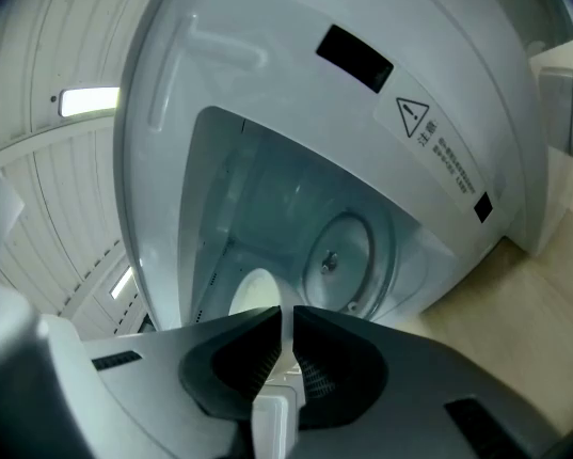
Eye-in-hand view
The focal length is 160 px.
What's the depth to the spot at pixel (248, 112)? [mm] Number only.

46

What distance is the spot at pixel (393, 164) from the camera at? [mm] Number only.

53

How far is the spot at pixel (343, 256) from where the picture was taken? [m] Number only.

0.236

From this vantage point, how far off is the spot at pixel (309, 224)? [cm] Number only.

36.3

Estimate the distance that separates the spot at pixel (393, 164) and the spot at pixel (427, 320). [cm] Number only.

17.5

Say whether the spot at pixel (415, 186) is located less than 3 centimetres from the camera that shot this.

No.

